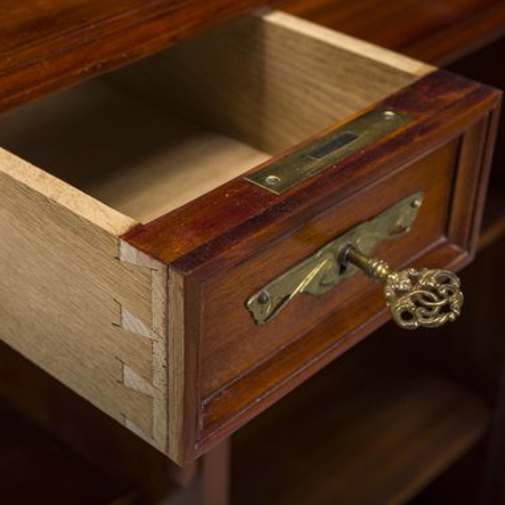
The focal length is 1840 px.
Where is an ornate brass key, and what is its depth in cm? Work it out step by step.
Pixel: (413, 291)
Opposite edges: (342, 255), (459, 314)
Size in pixels = √((459 − 342)² + (314 − 255)²) = 131 px
Actual size ≈ 5.1 cm
Depth = focal length × actual size / size in pixels = 1840 × 5.1 / 131 = 71.6 cm
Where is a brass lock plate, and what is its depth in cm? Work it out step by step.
Pixel: (331, 261)
Opposite edges: (251, 314), (423, 201)
Size in pixels = √((423 − 251)² + (314 − 201)²) = 206 px
Actual size ≈ 8.3 cm
Depth = focal length × actual size / size in pixels = 1840 × 8.3 / 206 = 74.1 cm
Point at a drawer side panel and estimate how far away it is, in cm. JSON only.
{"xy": [43, 275], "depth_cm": 71.7}
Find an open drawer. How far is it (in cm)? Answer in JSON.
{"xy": [184, 219], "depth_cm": 68.7}
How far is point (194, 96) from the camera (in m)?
0.89
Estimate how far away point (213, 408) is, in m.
0.71
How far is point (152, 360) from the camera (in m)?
0.69
